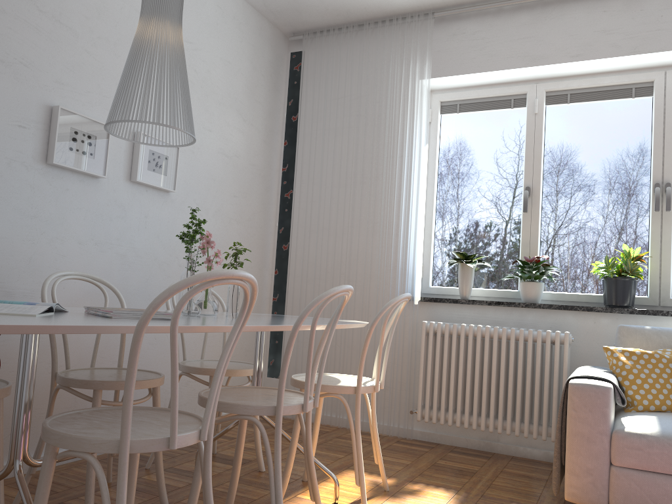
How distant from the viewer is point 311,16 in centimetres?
421

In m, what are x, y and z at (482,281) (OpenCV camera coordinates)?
(1.01, 0.13, 3.99)

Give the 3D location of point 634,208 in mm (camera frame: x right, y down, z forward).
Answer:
(1859, -335, 3627)

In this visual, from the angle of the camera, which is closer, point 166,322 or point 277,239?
point 166,322

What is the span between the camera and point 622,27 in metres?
3.52

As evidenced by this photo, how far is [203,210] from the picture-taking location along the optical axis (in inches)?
146

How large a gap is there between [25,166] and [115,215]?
0.55m

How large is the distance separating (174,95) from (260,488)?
173 centimetres

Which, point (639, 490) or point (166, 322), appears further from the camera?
point (639, 490)

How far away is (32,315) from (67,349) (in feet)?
3.24

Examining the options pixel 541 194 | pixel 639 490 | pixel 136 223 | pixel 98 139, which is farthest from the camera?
pixel 541 194

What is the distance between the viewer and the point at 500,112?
13.3 ft

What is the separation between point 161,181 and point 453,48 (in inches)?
84.8

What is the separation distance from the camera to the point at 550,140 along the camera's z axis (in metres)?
3.88

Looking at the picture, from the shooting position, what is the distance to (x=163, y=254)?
3390mm

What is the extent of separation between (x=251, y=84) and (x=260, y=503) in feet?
9.33

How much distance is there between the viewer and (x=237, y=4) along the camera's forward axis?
3971 millimetres

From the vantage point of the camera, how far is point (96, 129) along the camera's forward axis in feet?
9.46

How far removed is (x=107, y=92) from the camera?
118 inches

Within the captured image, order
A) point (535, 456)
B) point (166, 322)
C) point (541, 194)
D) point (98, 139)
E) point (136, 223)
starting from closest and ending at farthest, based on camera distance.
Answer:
point (166, 322), point (98, 139), point (136, 223), point (535, 456), point (541, 194)

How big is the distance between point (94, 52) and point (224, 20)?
1175 mm

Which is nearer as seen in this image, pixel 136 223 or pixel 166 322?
pixel 166 322

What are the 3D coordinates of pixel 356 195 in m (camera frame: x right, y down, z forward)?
(0.15, -0.47, 4.10)
